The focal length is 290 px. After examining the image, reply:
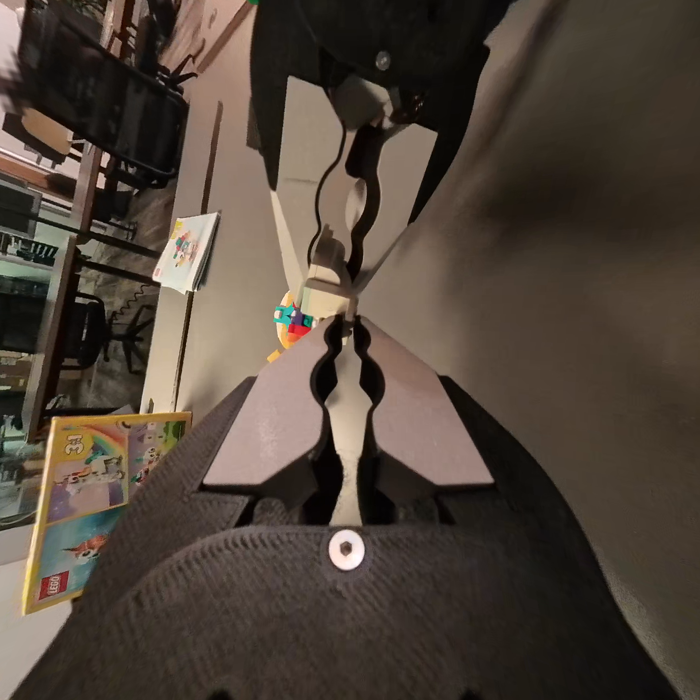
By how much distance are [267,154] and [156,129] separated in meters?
2.23

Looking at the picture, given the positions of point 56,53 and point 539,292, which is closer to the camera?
point 539,292

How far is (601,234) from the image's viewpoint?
14.9 cm

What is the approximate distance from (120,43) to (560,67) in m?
2.80

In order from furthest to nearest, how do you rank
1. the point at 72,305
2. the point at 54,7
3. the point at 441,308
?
the point at 72,305 → the point at 54,7 → the point at 441,308

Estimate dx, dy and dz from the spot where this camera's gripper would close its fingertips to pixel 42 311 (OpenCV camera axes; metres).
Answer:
(-2.466, -0.296, 2.200)

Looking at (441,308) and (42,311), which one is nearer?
(441,308)

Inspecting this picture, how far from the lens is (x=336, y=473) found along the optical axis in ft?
0.78

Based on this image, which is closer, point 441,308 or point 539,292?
point 539,292

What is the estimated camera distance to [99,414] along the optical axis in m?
2.11

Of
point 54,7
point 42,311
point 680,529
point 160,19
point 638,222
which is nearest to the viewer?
point 680,529

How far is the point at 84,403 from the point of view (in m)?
4.27

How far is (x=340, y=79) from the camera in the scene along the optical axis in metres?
0.12

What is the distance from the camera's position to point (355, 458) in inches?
9.09

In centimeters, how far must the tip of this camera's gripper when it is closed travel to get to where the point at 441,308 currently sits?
7.9

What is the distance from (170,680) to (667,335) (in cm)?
19.4

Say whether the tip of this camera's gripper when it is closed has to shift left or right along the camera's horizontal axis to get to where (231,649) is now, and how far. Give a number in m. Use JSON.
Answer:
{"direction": "left", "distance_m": 0.016}

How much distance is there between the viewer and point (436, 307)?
0.664 feet

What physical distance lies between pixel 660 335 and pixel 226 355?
39.5 centimetres

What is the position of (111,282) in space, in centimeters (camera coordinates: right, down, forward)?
(-340.9, -96.8, 420.2)

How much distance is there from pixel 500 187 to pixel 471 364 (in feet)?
0.37

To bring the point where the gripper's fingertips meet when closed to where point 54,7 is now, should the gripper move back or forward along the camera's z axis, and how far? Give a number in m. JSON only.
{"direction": "forward", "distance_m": 1.142}

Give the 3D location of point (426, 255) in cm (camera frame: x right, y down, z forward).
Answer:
(5.5, -6.8, 21.3)

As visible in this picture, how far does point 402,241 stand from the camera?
0.23 m

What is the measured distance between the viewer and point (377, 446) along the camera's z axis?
7.3 cm

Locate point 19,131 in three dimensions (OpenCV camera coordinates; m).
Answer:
(-1.885, -1.246, 1.677)

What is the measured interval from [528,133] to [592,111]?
30mm
